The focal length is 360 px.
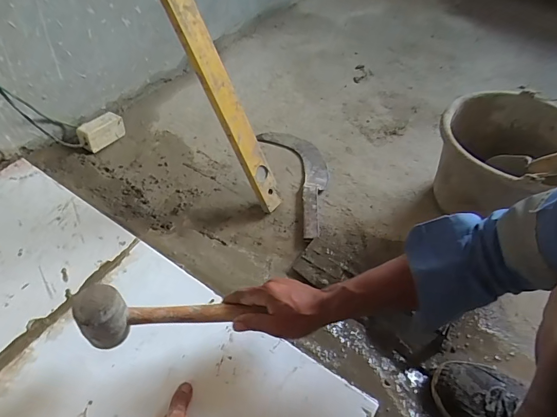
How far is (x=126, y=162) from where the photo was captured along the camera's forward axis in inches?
34.14

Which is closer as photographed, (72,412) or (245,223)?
(72,412)

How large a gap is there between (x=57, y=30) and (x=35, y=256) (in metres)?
0.463

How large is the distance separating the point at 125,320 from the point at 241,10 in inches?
42.68

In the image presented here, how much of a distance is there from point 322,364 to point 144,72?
86.0cm

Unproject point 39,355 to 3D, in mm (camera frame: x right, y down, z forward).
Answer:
(-363, 224, 553)

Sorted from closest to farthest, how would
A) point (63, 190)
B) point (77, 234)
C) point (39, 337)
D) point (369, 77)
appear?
point (39, 337), point (77, 234), point (63, 190), point (369, 77)

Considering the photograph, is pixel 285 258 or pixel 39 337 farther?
pixel 285 258

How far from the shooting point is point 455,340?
2.020 feet

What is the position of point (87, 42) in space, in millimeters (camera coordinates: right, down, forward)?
(-426, -370, 809)

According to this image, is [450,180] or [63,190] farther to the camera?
[63,190]

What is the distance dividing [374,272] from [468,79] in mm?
921

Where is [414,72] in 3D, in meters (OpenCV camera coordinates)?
(0.418, -0.417, 1.114)

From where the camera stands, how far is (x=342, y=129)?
952 mm

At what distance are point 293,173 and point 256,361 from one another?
1.465ft

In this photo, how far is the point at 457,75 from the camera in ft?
3.528

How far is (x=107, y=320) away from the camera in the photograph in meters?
0.445

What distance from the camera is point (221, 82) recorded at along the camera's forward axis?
0.657 m

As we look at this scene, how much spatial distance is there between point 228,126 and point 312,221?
0.834 feet

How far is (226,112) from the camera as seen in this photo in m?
0.674

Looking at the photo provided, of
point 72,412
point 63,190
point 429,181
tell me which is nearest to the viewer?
point 72,412

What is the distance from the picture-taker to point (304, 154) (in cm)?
87.4

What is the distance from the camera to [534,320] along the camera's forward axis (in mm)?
633
